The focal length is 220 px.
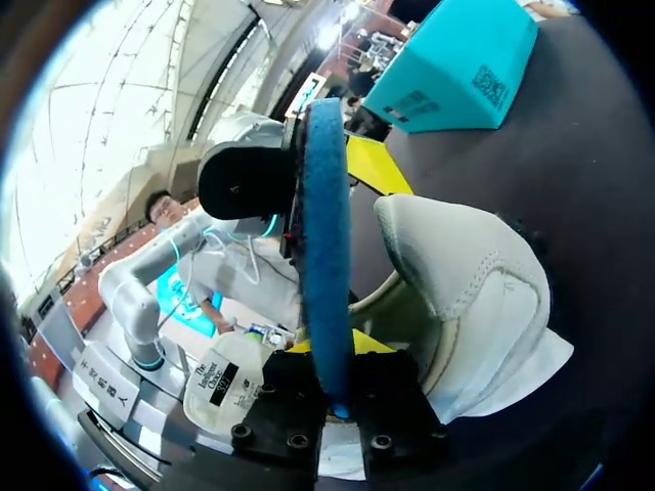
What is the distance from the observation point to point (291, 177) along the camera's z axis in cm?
17.0

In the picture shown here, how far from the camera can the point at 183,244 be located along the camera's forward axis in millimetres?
507

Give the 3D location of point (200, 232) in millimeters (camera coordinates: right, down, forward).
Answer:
(-439, -59, 563)

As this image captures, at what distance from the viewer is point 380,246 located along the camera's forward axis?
360 mm

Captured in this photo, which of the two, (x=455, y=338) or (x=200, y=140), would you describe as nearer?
(x=455, y=338)

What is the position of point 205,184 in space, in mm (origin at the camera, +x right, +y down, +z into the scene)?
(-107, -53, 139)

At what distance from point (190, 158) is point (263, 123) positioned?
20.477 ft

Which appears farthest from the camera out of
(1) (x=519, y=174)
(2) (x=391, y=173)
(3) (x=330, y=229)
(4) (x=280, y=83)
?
(4) (x=280, y=83)

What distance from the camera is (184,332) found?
202.7 centimetres

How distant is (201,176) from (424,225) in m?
0.16

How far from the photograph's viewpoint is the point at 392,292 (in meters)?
0.12

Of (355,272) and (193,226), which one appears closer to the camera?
(355,272)

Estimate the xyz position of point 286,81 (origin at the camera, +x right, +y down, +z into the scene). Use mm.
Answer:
(-1672, -5113, 4816)

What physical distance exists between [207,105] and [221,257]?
5688mm

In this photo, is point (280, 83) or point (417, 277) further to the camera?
point (280, 83)

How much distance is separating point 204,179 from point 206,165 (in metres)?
0.01

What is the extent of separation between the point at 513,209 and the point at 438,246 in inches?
5.54

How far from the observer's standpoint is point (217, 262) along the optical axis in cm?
87.5

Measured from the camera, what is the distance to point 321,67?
4.62 m

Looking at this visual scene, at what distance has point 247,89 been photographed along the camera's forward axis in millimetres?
4555

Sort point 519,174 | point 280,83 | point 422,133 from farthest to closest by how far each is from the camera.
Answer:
point 280,83
point 422,133
point 519,174

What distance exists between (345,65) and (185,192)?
583.2cm

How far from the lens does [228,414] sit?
0.11 m
